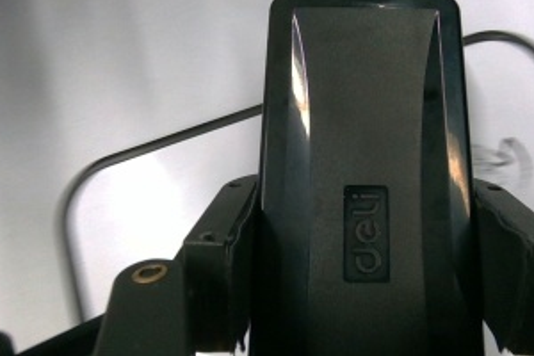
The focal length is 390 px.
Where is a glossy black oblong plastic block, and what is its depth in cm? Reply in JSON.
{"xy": [365, 278], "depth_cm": 7.4}
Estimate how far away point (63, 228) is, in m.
0.12
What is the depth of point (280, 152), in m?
0.08
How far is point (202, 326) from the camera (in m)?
0.07
